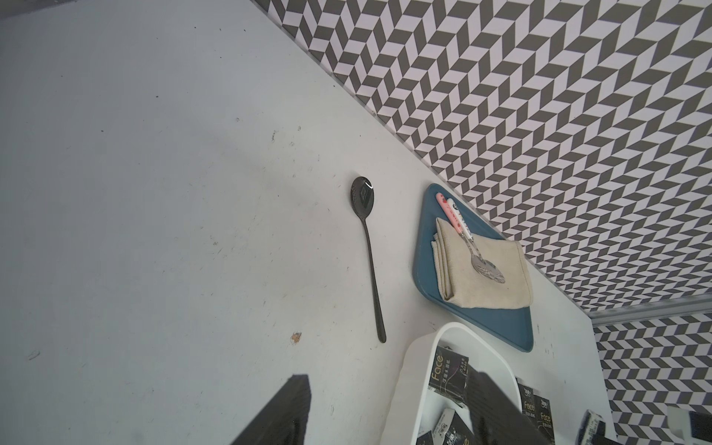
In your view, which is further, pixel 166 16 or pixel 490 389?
pixel 166 16

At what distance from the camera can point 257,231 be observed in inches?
10.71

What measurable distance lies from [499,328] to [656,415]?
552 millimetres

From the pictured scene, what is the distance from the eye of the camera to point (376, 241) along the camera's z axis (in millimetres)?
367

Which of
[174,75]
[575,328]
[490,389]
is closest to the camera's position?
[490,389]

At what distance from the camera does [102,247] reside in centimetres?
19.8

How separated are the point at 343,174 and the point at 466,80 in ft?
0.803

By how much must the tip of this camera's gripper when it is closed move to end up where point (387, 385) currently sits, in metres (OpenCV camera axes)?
(0.018, 0.120, 0.202)

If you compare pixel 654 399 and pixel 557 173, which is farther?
pixel 654 399

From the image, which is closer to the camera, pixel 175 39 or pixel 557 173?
pixel 175 39

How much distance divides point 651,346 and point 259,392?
3.168 feet

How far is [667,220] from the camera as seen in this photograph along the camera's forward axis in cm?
49.9

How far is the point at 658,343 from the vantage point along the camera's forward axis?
2.137ft

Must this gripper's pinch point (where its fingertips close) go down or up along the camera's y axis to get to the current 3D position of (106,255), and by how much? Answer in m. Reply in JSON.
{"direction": "up", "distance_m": 0.034}

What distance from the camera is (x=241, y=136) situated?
0.300 m

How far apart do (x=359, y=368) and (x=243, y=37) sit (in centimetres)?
44.3

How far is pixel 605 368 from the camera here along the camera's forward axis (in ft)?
2.344

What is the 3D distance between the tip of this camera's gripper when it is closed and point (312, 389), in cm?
19.1

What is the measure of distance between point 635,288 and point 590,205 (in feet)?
1.118

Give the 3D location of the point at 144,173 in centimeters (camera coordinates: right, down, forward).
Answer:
(-21.2, -5.2, 23.1)

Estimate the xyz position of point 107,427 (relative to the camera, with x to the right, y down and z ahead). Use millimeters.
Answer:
(-180, 122, 168)

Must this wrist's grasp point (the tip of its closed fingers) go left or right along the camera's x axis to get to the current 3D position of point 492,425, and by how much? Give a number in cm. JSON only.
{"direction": "right", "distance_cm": 3.1}

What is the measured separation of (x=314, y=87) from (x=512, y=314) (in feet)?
1.755

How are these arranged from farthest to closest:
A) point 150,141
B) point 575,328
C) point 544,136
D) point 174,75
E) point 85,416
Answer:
point 575,328, point 544,136, point 174,75, point 150,141, point 85,416

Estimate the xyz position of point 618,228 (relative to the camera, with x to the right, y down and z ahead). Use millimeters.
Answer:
(532, -11, 537)

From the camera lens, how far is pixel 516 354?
0.470m

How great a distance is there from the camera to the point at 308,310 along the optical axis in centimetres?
27.5
